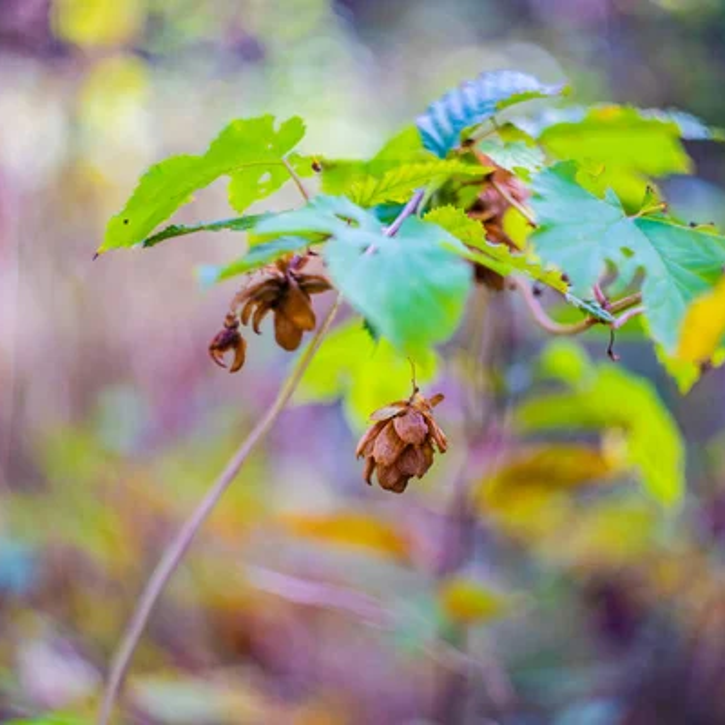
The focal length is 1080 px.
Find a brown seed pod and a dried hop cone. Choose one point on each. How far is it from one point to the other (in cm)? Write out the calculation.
Brown seed pod: at (495, 211), depth ≈ 35.9 cm
Dried hop cone: at (401, 441), depth ≈ 31.9 cm
Difference in the image plane ≈ 8.0 cm
Depth difference = 35.9 − 31.9 = 4.0 cm
Total distance = √(difference in the image plane² + depth difference²) = √(8.0² + 4.0²) = 8.9 cm
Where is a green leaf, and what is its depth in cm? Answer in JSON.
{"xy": [644, 252], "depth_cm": 30.0}
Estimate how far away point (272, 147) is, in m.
0.323
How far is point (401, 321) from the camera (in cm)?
25.2
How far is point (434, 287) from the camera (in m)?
0.261
